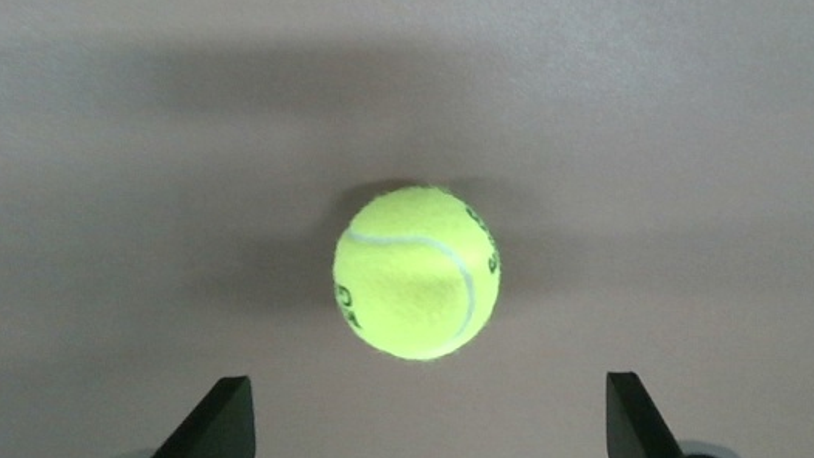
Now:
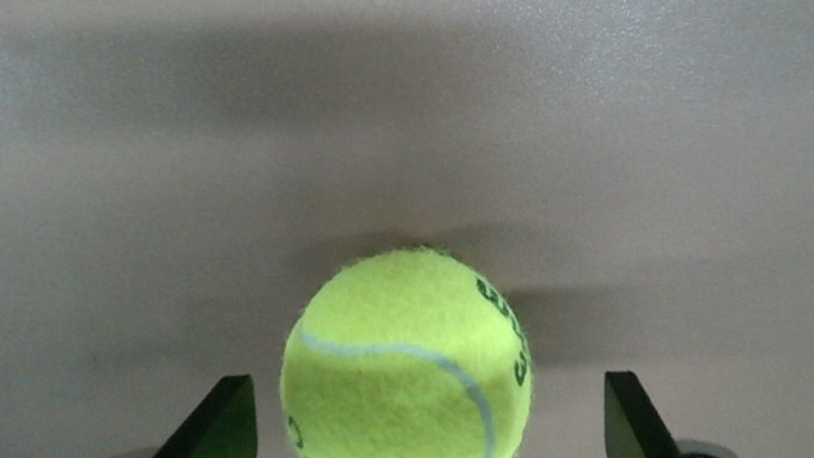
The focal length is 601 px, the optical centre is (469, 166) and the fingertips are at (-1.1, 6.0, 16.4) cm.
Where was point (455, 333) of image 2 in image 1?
[452, 234]
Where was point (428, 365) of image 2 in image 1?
[435, 250]
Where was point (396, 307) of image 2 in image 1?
[415, 216]
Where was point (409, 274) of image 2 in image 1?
[423, 199]
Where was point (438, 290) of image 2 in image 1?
[442, 208]
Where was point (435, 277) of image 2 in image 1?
[440, 201]
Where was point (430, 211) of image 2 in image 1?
[432, 166]
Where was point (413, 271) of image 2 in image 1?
[426, 197]
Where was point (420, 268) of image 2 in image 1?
[430, 196]
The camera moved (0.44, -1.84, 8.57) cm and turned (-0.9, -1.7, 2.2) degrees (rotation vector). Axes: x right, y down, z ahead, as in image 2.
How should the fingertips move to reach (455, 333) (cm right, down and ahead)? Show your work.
In image 1: (452, 234)
Lens distortion: small
Corrected for the turn = (452, 234) rotated by (0.9, 1.7, -2.2) degrees = (472, 225)
Disparity in y = 225 - 333 = -108 px
Pixels from centre = 225 - 166 = 59 px
Depth = (focal length * move down - pixels from centre * move ahead) / disparity = (601 * (-1.84) - 59 * 8.57) / (-108) = (-1105.84 - 505.63) / (-108) = -1611.47 / (-108) = 14.9 cm
Right of the camera = (x - centre x) * depth / focal length = (455 - 469) * 14.9 / 601 = -0.3 cm
Down from the camera = (y - centre y) * depth / focal length = (333 - 166) * 14.9 / 601 = 4.1 cm
Offset = (right, down, depth) - fingertips = (-0.3, 4.1, 14.9) - (-1.1, 6.0, 16.4) = (0.8, -1.9, -1.5) cm
Is that point where the fingertips would close? no
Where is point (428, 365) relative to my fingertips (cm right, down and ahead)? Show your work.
In image 1: (435, 250)
Lens distortion: small
Corrected for the turn = (435, 250) rotated by (0.9, 1.7, -2.2) degrees = (456, 241)
Disparity in y = 241 - 365 = -124 px
Pixels from centre = 241 - 166 = 75 px
Depth = (focal length * move down - pixels from centre * move ahead) / disparity = (601 * (-1.84) - 75 * 8.57) / (-124) = (-1105.84 - 642.75) / (-124) = -1748.59 / (-124) = 14.1 cm
Right of the camera = (x - centre x) * depth / focal length = (428 - 469) * 14.1 / 601 = -1.0 cm
Down from the camera = (y - centre y) * depth / focal length = (365 - 166) * 14.1 / 601 = 4.7 cm
Offset = (right, down, depth) - fingertips = (-1.0, 4.7, 14.1) - (-1.1, 6.0, 16.4) = (0.1, -1.3, -2.3) cm
Is that point where the fingertips would close? maybe
